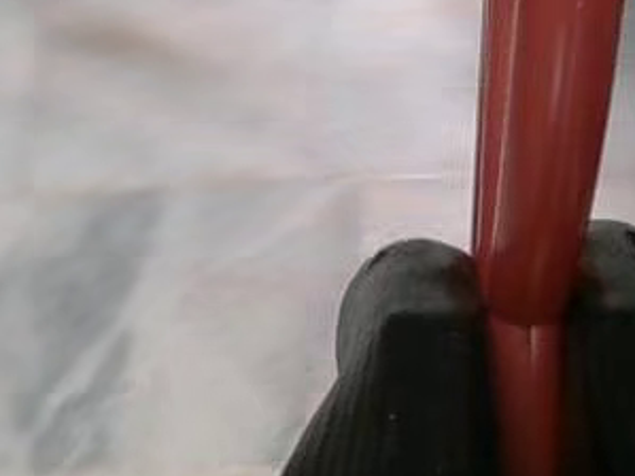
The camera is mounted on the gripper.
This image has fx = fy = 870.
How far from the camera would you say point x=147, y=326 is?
75.5 cm.
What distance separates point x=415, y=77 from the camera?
75.2 cm.
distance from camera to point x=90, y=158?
81.6 cm.
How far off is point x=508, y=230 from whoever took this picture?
7.3 cm.
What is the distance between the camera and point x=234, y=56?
79.9 cm.
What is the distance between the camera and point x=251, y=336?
72.3 cm.
